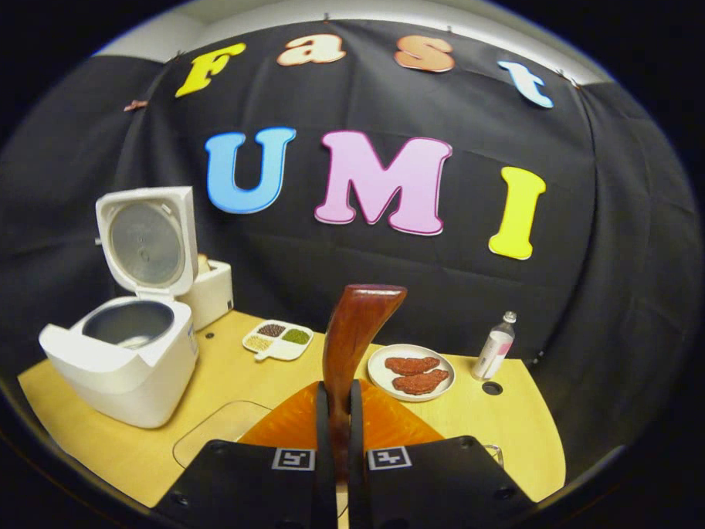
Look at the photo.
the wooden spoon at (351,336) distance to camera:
4.2 in
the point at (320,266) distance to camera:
28.3 in
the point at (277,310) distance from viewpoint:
30.9 in
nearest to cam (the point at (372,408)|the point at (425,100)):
the point at (372,408)
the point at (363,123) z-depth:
24.3 in
